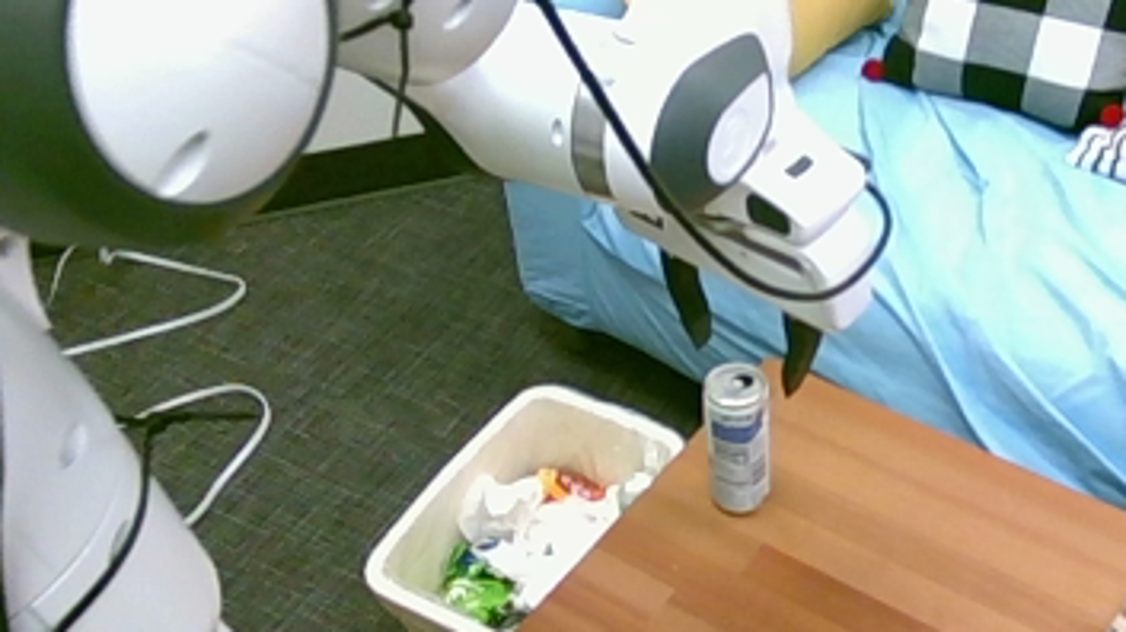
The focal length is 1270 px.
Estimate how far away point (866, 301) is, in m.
0.801
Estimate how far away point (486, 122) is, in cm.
66.5
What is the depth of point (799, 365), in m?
0.871
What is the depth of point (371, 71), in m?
0.443
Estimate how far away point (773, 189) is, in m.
0.742
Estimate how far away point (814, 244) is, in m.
0.755
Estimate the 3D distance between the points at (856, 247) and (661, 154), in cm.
18.0
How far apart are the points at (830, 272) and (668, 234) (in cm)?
14.8
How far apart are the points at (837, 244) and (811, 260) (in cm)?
1.8
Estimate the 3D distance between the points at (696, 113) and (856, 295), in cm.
19.9
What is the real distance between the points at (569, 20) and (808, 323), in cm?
26.0
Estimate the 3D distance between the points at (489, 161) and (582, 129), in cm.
7.1
